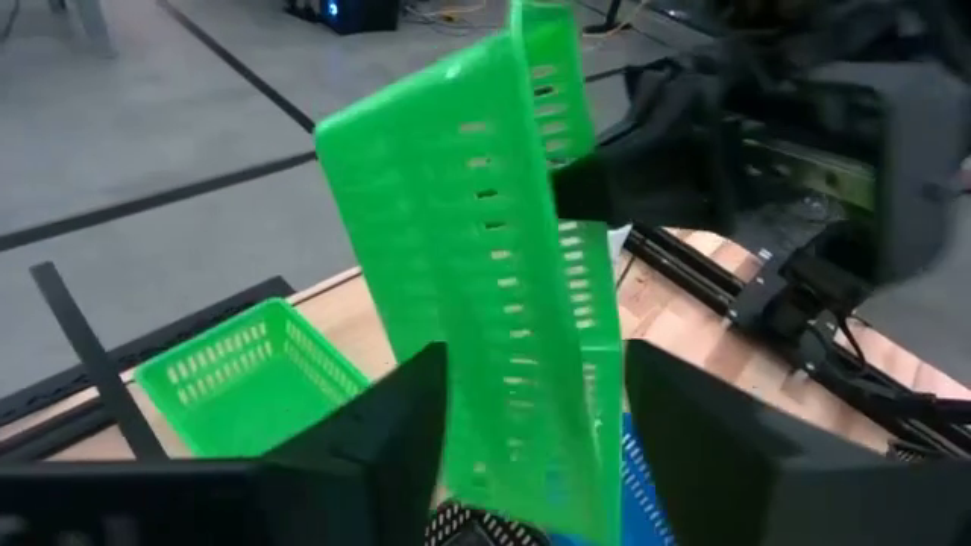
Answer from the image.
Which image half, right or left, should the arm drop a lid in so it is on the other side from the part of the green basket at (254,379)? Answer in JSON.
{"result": "right"}
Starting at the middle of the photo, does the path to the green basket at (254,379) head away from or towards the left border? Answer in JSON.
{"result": "towards"}
